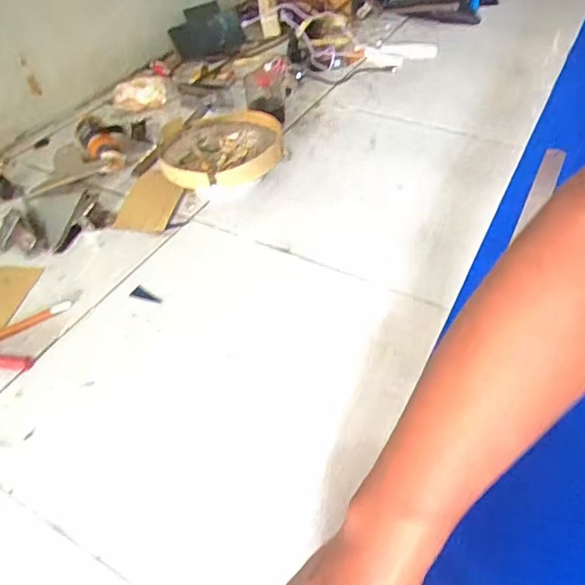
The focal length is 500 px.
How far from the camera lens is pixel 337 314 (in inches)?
22.97

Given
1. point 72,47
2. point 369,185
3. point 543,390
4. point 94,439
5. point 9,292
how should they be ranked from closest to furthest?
point 543,390 < point 94,439 < point 9,292 < point 369,185 < point 72,47

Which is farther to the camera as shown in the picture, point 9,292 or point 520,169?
point 520,169

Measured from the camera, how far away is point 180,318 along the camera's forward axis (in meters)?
0.583

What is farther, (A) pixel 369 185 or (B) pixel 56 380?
(A) pixel 369 185

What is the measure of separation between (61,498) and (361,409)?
291 millimetres

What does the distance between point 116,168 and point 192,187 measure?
16.2 cm

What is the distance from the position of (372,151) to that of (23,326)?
1.908ft

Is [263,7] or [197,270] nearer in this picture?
[197,270]

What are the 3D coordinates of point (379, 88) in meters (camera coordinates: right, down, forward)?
(0.167, -0.391, 0.957)

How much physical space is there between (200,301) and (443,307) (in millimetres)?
291

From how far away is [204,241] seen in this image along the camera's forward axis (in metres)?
0.675

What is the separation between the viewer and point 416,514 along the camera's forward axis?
0.920 ft

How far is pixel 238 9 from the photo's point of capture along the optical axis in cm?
117.7

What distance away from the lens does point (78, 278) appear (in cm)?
63.2

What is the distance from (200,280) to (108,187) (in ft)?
0.879

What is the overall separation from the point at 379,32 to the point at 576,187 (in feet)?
3.336

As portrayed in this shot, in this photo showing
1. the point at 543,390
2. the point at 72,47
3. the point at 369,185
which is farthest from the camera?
the point at 72,47

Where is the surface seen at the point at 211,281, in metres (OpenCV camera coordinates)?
(-0.102, -0.014, 0.627)

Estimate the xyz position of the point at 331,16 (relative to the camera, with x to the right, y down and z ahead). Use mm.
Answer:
(87, -618, 1114)

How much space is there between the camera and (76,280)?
630 millimetres

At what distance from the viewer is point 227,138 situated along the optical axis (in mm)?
761

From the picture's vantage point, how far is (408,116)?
89.2 centimetres
